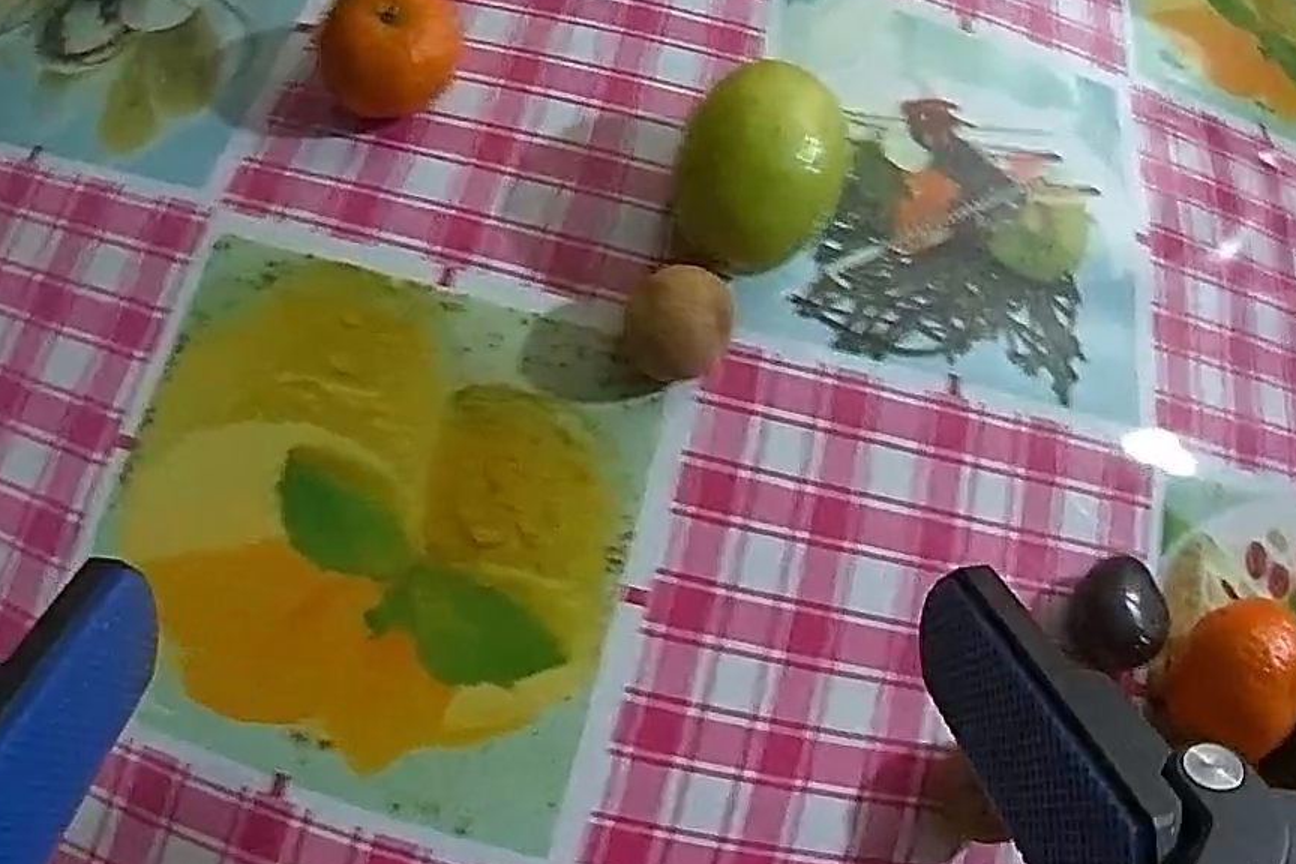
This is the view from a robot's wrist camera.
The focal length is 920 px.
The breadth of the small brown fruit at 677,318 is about 2.3 cm.
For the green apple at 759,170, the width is 3.7 cm.
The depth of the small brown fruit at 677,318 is 18.8 cm.
